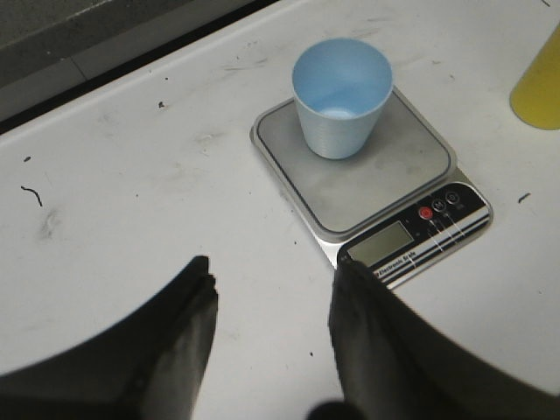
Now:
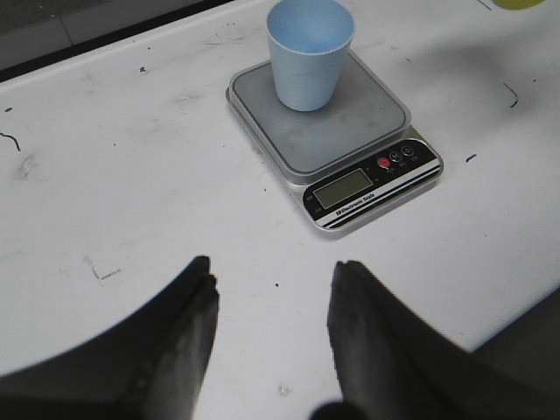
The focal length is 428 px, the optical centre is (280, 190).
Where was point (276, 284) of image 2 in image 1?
[311, 356]
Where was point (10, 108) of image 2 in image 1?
[28, 158]
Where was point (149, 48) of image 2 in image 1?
[166, 79]
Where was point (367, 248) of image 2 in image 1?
hidden
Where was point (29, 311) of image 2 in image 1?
hidden
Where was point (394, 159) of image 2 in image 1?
[437, 209]
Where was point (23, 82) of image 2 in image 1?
[40, 126]
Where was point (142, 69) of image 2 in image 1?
[160, 104]
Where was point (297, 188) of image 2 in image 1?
[330, 247]
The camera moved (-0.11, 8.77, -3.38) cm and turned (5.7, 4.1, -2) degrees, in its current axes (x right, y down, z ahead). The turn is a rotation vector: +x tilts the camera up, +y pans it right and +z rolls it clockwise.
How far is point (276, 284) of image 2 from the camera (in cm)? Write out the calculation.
Same point in image 1: (311, 356)
Lens distortion: small
With the camera's turn undone = (311, 356) rotated by (-5.7, -4.1, 2) degrees = (274, 407)
Shift in y = 407 - 284 = 123 px
Pixels from centre = 407 - 190 = 217 px
Depth = (focal length * move down - pixels from centre * move ahead) / shift = (428 * 8.77 - 217 * (-3.38)) / 123 = (3753.56 - (-733.46)) / 123 = 4487.02 / 123 = 36.5 cm
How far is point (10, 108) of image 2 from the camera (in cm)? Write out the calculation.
Same point in image 1: (28, 158)
Lens distortion: small
With the camera's turn undone = (28, 158) rotated by (-5.7, -4.1, 2) degrees = (-14, 190)
Shift in y = 190 - 108 = 82 px
Pixels from centre = 190 - 190 = 0 px
Depth = (focal length * move down - pixels from centre * move ahead) / shift = (428 * 8.77 - 0 * (-3.38)) / 82 = (3753.56 - 0) / 82 = 3753.56 / 82 = 45.8 cm
